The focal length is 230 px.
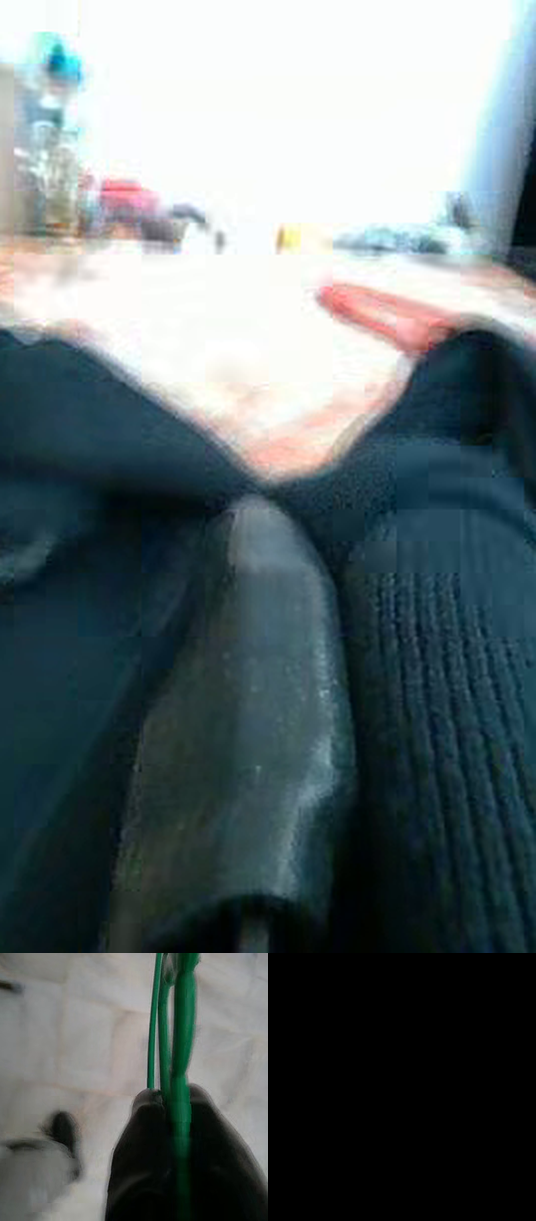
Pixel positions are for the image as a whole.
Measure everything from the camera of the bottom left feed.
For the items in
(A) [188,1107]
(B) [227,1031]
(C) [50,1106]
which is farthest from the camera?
(B) [227,1031]

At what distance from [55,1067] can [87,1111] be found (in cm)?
14.7

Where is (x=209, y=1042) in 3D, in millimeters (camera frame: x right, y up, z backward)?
(230, 135, -688)

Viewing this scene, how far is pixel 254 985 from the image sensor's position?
78.1 cm

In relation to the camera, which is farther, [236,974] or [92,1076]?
[236,974]

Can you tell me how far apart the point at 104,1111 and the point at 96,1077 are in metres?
0.095

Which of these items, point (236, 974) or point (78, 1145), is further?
point (236, 974)

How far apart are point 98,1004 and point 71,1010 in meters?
0.075

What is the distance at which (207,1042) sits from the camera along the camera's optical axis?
2.252 ft

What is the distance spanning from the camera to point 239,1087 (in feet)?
2.301

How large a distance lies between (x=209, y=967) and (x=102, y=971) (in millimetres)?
353

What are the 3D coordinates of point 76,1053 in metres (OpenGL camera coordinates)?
(-0.159, 0.093, -0.620)

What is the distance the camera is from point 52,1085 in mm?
608

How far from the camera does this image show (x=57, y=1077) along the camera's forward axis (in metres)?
0.611

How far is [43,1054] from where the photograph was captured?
1.994ft

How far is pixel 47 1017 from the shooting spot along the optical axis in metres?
0.613

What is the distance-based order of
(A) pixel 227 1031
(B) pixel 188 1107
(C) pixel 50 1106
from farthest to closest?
(A) pixel 227 1031 > (C) pixel 50 1106 > (B) pixel 188 1107

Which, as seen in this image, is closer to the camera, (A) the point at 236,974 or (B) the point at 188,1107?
(B) the point at 188,1107

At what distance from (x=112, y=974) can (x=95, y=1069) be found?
27.8 centimetres

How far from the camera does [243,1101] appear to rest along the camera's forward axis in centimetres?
70.3

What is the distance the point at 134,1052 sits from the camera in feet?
2.114

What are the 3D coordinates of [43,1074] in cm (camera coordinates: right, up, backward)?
(-24.5, 3.2, -60.6)

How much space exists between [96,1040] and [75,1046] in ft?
0.199
